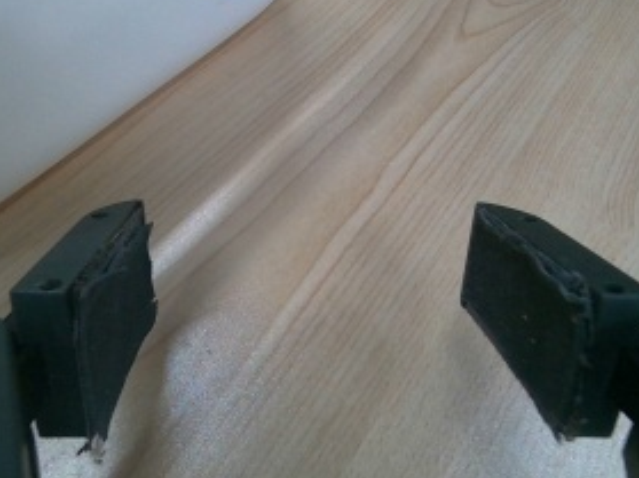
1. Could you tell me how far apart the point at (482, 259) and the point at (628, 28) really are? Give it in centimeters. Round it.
17
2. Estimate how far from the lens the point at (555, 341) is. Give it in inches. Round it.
3
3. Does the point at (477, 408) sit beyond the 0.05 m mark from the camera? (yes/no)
Yes
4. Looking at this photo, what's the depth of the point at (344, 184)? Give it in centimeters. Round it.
15
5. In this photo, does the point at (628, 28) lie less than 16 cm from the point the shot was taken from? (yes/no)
No
